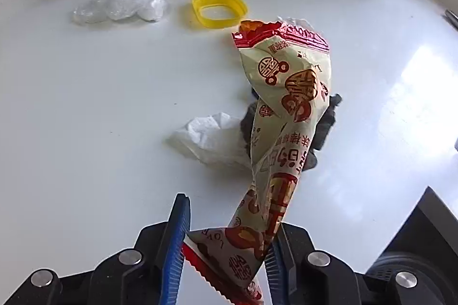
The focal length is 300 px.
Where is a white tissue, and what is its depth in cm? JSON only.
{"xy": [212, 138], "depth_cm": 27.7}
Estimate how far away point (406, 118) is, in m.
0.33
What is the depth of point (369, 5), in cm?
47.8
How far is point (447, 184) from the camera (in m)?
0.28
